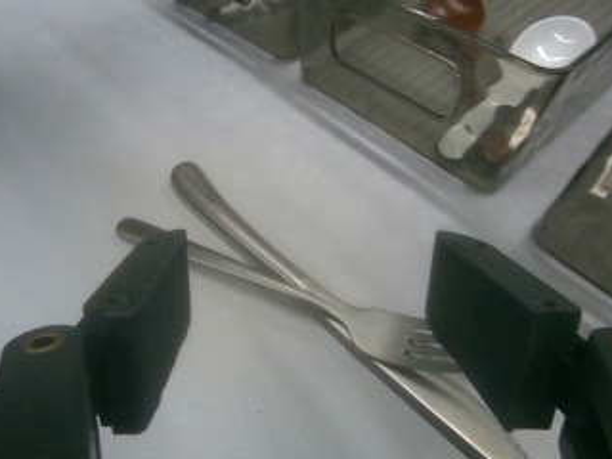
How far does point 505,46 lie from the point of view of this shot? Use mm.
Approx. 306 mm.
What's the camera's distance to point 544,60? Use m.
Approx. 0.270 m.
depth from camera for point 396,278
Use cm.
Approx. 20.4 cm.
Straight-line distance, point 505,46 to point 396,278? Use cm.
Approx. 20.8 cm.
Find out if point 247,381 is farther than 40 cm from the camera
No.
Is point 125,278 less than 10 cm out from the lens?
Yes.
